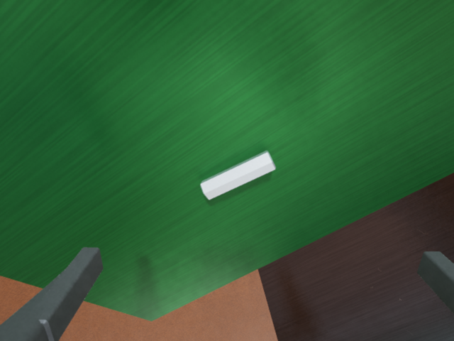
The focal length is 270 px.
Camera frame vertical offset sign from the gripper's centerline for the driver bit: up
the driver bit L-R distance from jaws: left: 0.6 cm
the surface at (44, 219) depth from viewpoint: 11.7 cm
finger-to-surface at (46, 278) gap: 12.5 cm
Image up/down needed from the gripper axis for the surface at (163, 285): down
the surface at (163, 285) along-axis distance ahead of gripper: 6.3 cm
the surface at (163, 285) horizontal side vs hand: left
